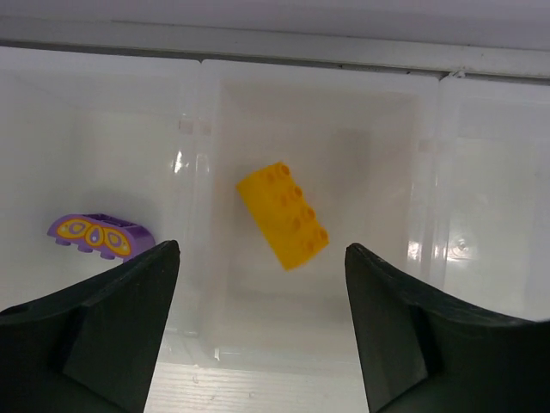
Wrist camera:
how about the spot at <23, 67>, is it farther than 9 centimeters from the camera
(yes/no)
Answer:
Yes.
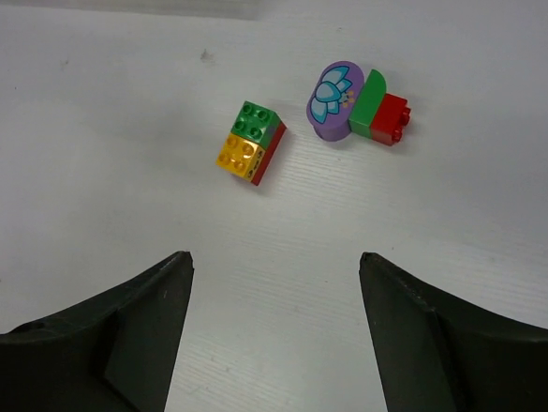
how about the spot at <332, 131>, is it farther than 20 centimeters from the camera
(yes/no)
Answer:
Yes.
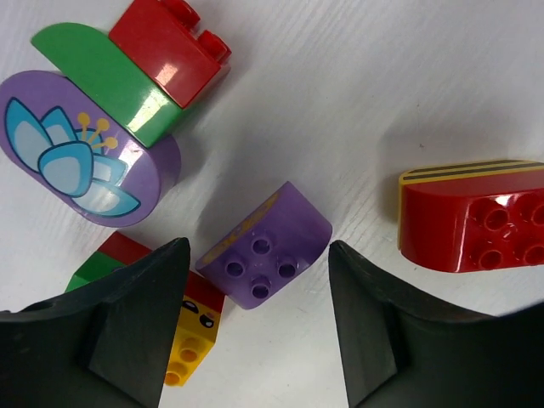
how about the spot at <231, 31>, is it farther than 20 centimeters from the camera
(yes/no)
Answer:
No.
